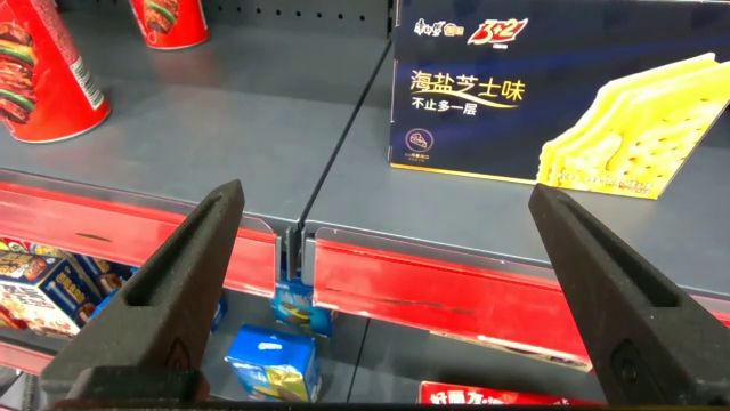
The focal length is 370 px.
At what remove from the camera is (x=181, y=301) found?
7.7cm

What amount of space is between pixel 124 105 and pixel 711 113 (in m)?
0.395

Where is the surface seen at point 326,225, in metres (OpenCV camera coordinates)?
(-0.020, 0.013, 0.213)

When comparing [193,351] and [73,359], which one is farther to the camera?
[193,351]

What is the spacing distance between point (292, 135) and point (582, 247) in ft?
0.735

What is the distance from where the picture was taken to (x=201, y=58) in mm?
379

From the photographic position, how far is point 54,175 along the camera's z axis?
0.246 meters

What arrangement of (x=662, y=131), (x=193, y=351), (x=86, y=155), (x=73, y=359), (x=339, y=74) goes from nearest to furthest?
(x=73, y=359), (x=193, y=351), (x=662, y=131), (x=86, y=155), (x=339, y=74)

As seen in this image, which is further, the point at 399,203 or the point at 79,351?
the point at 399,203

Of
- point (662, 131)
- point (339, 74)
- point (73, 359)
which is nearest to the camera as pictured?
point (73, 359)

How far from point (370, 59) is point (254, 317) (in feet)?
1.415

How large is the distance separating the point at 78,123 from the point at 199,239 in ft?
0.845

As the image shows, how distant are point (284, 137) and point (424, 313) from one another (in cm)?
16.0

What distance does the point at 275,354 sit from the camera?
44.8 cm

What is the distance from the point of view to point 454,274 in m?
0.195

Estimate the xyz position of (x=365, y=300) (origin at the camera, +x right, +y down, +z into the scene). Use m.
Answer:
(0.002, 0.055, 0.213)

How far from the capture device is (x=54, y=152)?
0.264 meters

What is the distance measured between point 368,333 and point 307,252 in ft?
1.398

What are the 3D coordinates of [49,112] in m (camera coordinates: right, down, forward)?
(-0.219, -0.064, 0.260)

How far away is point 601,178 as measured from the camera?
0.221 metres

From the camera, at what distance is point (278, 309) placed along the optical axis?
571 millimetres

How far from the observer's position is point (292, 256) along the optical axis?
0.222 meters
